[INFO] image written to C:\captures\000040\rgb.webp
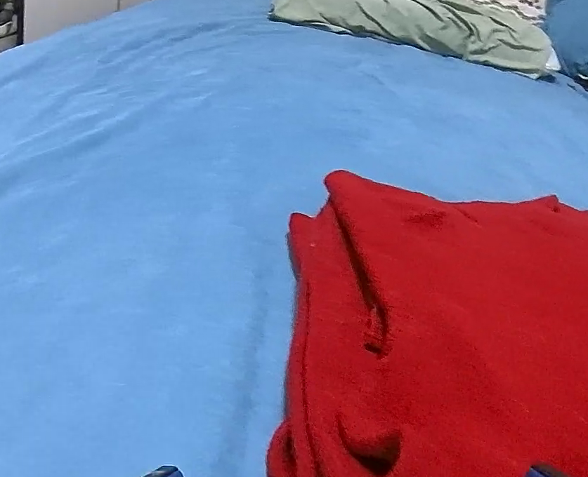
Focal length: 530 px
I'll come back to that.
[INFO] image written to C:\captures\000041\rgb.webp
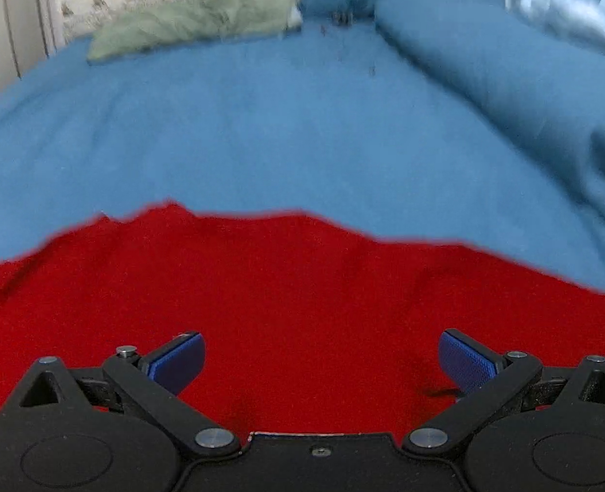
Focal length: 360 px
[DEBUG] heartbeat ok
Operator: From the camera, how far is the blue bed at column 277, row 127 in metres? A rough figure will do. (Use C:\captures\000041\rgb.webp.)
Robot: 0.47 m.
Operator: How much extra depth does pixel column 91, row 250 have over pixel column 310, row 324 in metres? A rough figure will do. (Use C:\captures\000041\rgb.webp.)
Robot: 0.05 m.
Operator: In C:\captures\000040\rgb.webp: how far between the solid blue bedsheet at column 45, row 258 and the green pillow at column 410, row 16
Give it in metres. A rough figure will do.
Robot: 1.01 m.
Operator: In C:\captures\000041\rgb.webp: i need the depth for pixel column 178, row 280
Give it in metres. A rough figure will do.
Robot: 0.27 m.
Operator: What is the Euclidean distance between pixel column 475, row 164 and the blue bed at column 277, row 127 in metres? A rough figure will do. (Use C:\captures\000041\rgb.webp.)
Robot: 0.26 m.
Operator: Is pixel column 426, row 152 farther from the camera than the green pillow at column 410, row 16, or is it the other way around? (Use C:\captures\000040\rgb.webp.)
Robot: The green pillow at column 410, row 16.
